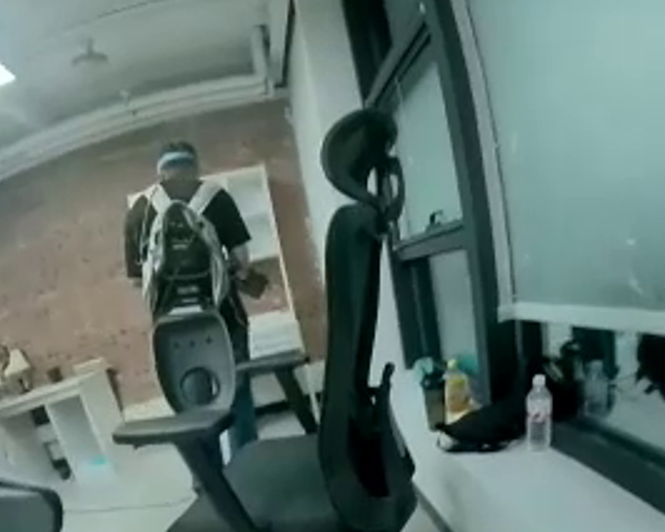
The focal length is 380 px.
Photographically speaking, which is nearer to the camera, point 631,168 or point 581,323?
point 631,168

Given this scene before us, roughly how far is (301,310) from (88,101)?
7.897ft

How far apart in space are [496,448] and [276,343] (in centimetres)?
185.6

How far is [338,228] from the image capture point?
1.917 feet

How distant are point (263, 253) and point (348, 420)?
2494 mm

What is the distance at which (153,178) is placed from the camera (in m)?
3.139

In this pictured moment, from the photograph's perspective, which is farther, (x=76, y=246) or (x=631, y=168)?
(x=76, y=246)

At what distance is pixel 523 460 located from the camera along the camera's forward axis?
886mm

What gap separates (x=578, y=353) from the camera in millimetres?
984

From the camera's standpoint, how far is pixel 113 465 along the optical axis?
2.412m

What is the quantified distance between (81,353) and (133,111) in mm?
1964

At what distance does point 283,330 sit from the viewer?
2624 millimetres

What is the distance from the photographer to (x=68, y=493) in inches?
83.51

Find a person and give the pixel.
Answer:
(183,243)

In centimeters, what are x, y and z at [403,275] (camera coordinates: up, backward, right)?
(-4.8, -217.7, 40.3)

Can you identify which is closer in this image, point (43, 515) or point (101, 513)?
point (43, 515)

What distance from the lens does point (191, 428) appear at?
22.55 inches

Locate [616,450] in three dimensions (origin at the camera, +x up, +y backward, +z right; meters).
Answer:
(-0.435, -0.750, 0.757)
